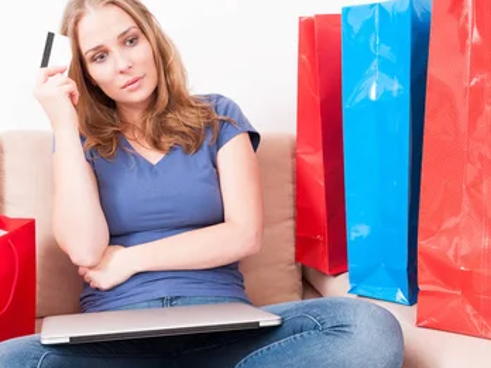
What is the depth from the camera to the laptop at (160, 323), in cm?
106.4
